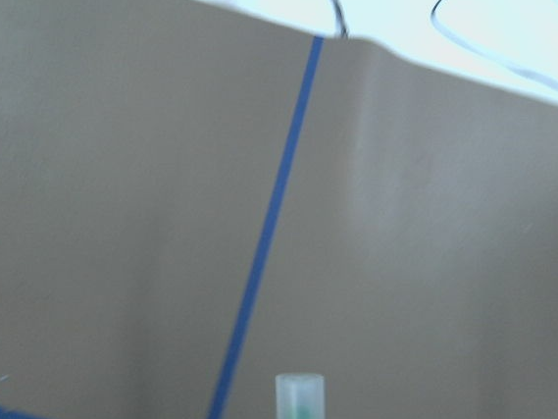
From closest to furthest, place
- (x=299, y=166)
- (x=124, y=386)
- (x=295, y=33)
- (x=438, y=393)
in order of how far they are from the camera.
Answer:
(x=124, y=386) < (x=438, y=393) < (x=299, y=166) < (x=295, y=33)

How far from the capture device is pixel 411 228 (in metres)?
0.369

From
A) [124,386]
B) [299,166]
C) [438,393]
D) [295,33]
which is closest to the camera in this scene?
[124,386]

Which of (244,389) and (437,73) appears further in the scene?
(437,73)

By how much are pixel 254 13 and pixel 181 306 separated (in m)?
0.282

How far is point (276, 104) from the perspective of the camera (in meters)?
0.398

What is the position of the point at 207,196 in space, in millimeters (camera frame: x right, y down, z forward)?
(-56, -10, 357)

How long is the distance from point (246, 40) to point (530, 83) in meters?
0.273

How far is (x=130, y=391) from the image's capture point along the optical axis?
0.975 feet

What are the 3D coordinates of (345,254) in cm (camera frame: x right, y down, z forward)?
(5.2, 3.5, 35.3)

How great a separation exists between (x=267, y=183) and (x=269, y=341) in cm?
12.5

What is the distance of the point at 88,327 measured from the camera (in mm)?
309

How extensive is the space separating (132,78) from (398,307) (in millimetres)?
289

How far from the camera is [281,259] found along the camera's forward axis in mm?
345

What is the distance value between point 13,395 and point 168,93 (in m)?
0.254

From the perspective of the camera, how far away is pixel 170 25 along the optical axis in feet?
1.366

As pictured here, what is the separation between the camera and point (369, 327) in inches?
13.13

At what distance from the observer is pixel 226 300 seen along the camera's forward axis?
12.91 inches

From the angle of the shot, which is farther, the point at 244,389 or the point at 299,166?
the point at 299,166

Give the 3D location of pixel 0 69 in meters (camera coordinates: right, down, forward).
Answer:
(-0.233, -0.118, 0.378)

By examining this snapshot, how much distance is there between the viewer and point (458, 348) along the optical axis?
13.21 inches

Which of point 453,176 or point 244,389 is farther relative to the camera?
point 453,176

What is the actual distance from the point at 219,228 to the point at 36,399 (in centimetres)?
16.7
